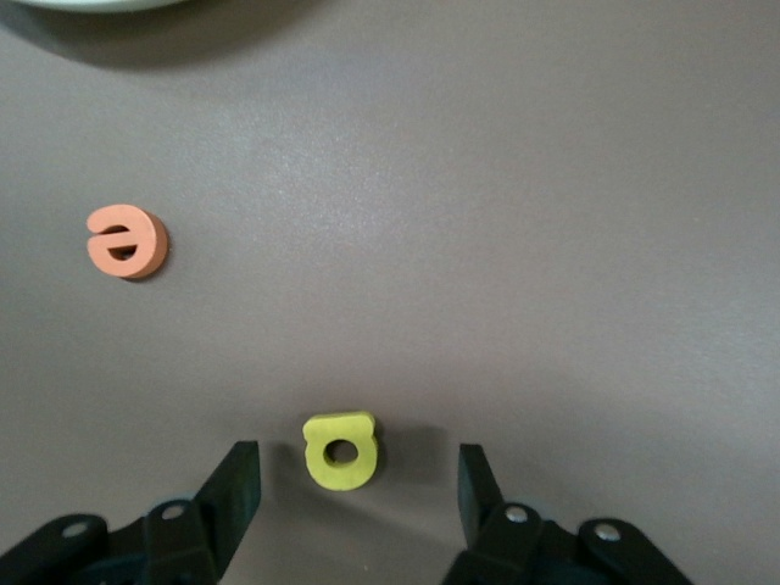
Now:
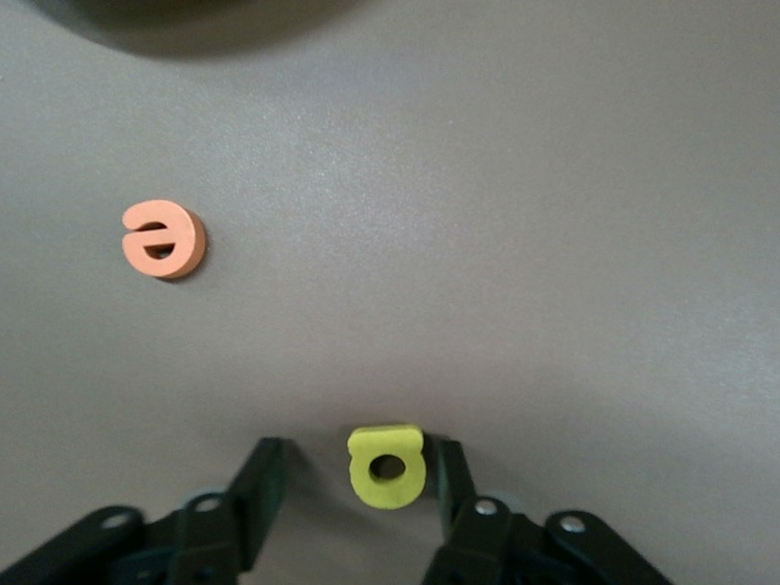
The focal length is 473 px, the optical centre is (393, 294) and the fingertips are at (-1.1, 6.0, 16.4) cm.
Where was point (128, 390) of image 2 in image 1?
[97, 385]
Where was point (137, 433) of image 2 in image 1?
[107, 426]
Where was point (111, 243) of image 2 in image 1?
[77, 245]
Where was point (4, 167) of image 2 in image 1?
out of view
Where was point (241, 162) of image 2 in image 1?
[200, 167]
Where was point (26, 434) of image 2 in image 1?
[1, 429]
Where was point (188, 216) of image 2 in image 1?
[149, 219]
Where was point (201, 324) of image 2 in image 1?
[165, 321]
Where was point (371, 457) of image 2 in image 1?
[325, 442]
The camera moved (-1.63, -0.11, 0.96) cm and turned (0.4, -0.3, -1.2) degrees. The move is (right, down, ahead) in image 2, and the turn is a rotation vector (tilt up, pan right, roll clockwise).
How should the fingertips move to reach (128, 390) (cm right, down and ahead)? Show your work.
Same point in image 1: (97, 385)
Lens distortion: small
Corrected for the turn = (97, 385) rotated by (-0.4, 0.3, 1.2) degrees = (98, 382)
Disparity in x = 98 − 128 = -30 px
Pixels from centre = 98 − 393 = -295 px
Depth = (focal length × move right − pixels from centre × move ahead) / disparity = (473 × (-1.63) − (-295) × 0.96) / (-30) = (-770.99 − (-283.2)) / (-30) = -487.79 / (-30) = 16.3 cm
Right of the camera = (x − centre x) × depth / focal length = (128 − 393) × 16.3 / 473 = -9.1 cm
Down from the camera = (y − centre y) × depth / focal length = (390 − 294) × 16.3 / 473 = 3.3 cm
From the fingertips = (right, down, depth) − fingertips = (-9.1, 3.3, 16.3) − (-1.1, 6.0, 16.4) = (-8.0, -2.7, -0.1) cm
If I closed now, would that point be between the fingertips? no
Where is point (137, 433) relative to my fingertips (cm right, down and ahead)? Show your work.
Same point in image 1: (107, 426)
Lens distortion: small
Corrected for the turn = (107, 426) rotated by (-0.4, 0.3, 1.2) degrees = (107, 423)
Disparity in x = 107 − 137 = -30 px
Pixels from centre = 107 − 393 = -286 px
Depth = (focal length × move right − pixels from centre × move ahead) / disparity = (473 × (-1.63) − (-286) × 0.96) / (-30) = (-770.99 − (-274.56)) / (-30) = -496.43 / (-30) = 16.5 cm
Right of the camera = (x − centre x) × depth / focal length = (137 − 393) × 16.5 / 473 = -8.9 cm
Down from the camera = (y − centre y) × depth / focal length = (433 − 294) × 16.5 / 473 = 4.8 cm
From the fingertips = (right, down, depth) − fingertips = (-8.9, 4.8, 16.5) − (-1.1, 6.0, 16.4) = (-7.8, -1.2, 0.1) cm
If I closed now, would that point be between the fingertips? no
